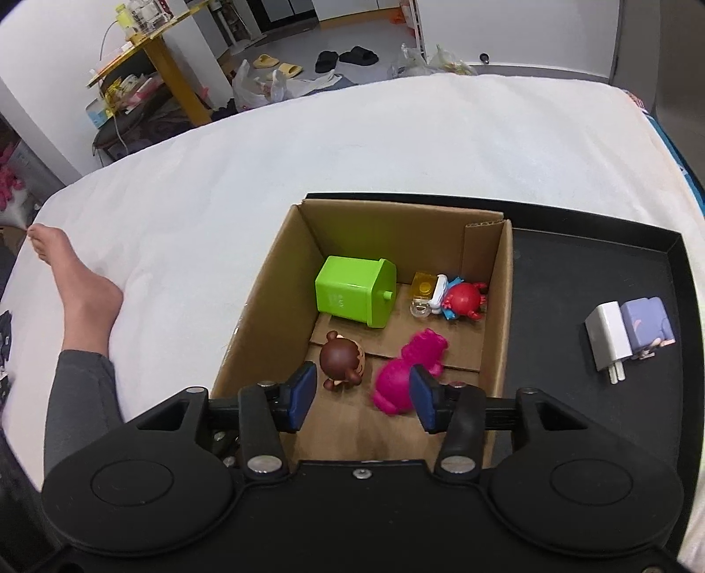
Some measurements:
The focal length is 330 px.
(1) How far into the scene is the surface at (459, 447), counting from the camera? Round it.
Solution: approximately 6 centimeters
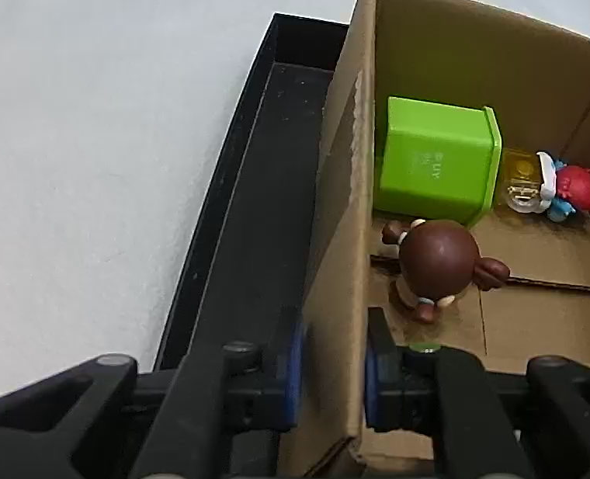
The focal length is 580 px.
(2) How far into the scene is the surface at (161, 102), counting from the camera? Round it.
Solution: approximately 31 centimeters
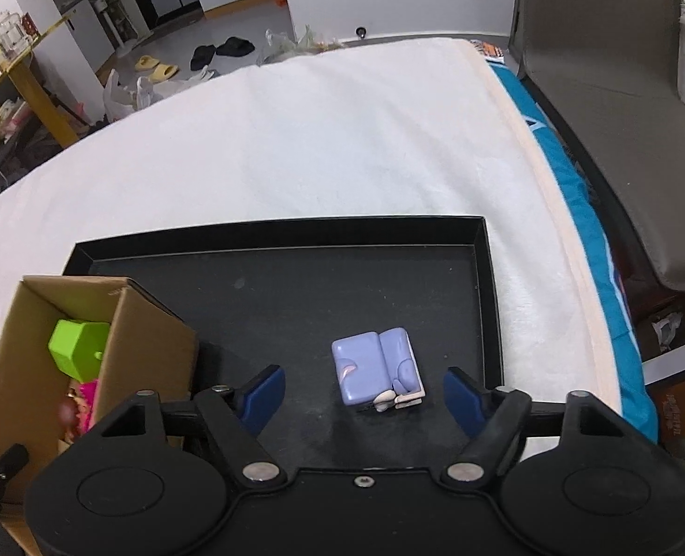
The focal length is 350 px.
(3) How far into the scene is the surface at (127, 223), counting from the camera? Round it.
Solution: approximately 35 centimeters
